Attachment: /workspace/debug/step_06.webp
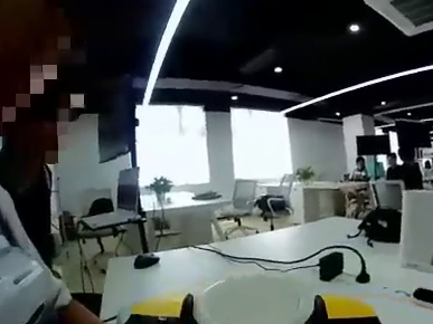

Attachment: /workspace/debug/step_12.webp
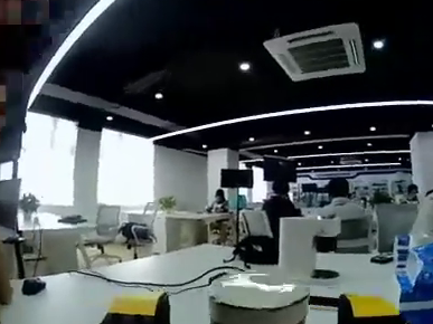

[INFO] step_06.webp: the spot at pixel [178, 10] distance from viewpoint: 6.8ft
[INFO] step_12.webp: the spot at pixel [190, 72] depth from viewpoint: 11.7ft
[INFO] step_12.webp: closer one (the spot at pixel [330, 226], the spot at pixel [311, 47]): the spot at pixel [330, 226]
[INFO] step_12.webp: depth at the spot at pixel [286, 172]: 10.9ft
